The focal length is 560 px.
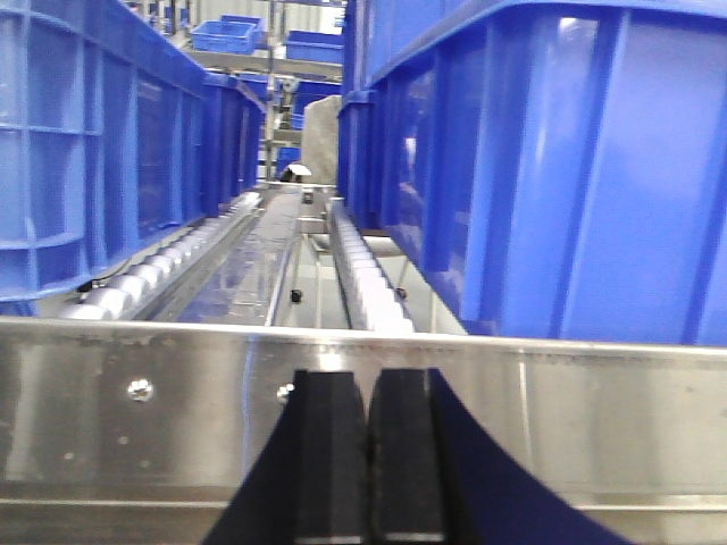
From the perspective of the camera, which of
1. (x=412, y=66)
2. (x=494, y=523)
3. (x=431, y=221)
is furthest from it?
(x=412, y=66)

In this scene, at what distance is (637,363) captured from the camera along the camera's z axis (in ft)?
0.79

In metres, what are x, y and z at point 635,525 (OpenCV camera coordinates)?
(0.122, 0.119, 0.248)

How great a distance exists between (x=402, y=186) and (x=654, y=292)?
0.27 metres

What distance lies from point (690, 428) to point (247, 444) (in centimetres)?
19.1

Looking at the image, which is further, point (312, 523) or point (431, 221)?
point (431, 221)

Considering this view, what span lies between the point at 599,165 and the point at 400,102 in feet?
0.93

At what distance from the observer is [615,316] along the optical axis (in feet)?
0.88

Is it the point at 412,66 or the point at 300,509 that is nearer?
the point at 300,509

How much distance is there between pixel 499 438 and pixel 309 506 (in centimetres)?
18.2

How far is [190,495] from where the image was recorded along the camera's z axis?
0.23 m

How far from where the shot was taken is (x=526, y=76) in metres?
0.23

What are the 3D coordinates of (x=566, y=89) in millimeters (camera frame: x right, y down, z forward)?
(85, -68, 230)

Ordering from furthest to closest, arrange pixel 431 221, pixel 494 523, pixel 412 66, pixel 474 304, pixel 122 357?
pixel 412 66, pixel 431 221, pixel 474 304, pixel 122 357, pixel 494 523

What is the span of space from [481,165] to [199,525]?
20.2cm

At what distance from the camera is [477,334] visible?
284 millimetres

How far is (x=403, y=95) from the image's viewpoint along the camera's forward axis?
0.49 m

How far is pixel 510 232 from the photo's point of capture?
25.2 centimetres

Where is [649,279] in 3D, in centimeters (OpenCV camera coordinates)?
(13.7, 1.1, 26.5)

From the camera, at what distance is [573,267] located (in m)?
0.26

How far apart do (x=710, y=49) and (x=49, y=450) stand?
31.2cm

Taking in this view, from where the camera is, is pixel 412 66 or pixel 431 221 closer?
pixel 431 221

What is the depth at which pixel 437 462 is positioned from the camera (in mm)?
85
